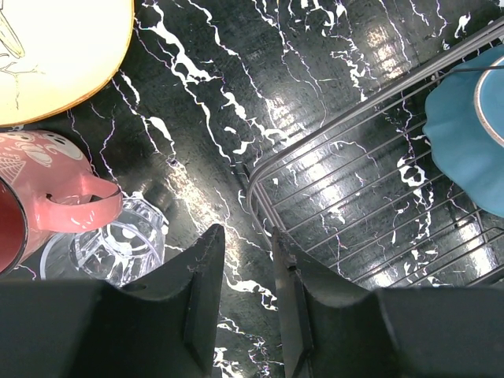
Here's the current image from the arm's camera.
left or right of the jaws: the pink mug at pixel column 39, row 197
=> left
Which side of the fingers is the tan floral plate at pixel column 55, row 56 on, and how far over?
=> left 15.9 centimeters
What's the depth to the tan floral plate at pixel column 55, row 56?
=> around 24.5 centimeters
